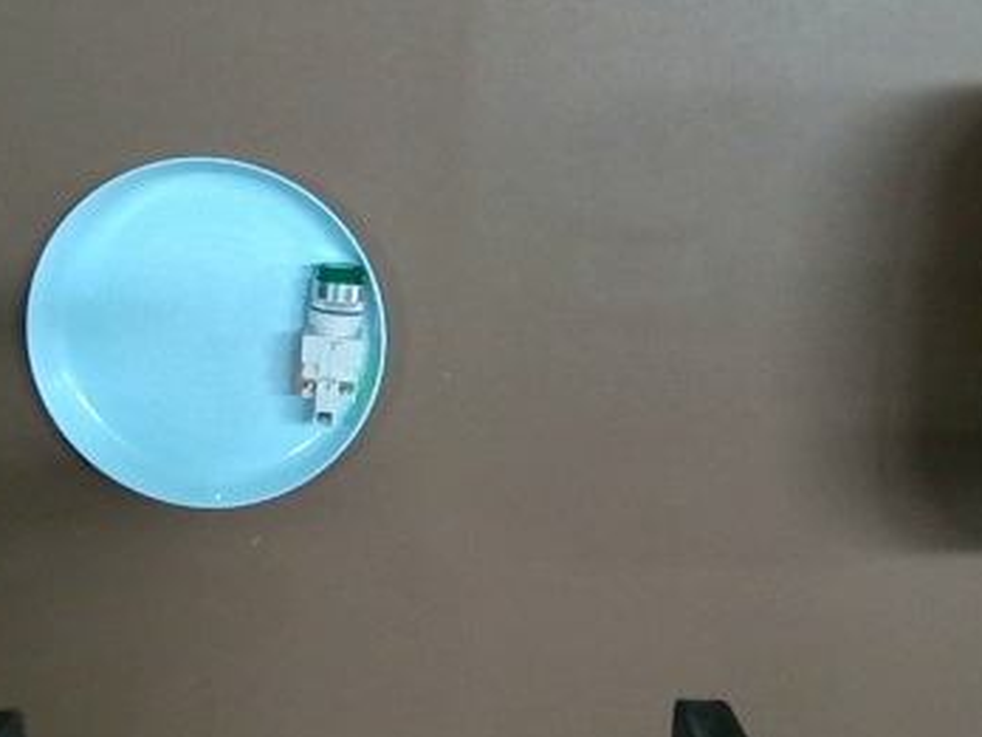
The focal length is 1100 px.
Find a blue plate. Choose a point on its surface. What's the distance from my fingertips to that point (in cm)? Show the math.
Where the fingertips would meet: at (355, 730), depth ≈ 16.4 cm
Blue plate: at (167, 306), depth ≈ 57.6 cm
Ahead = object depth - fingertip depth = 57.6 - 16.4 = 41.2 cm
Right of the fingertips ≈ -12.4 cm
Down from the fingertips ≈ -6.8 cm
Straight-line distance = sqrt(ahead^2 + right^2 + down^2) = sqrt(41.2^2 + (-12.4)^2 + (-6.8)^2) = 43.6 cm
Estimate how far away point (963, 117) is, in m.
0.565
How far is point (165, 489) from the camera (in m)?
0.583
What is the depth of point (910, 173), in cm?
57.0
